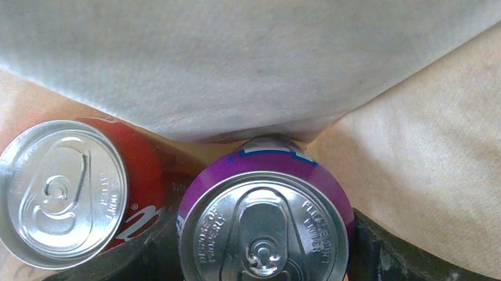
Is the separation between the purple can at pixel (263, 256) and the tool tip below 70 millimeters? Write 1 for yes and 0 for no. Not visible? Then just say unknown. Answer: 1
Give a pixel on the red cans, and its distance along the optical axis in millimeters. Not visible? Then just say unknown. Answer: (57, 196), 123 millimeters
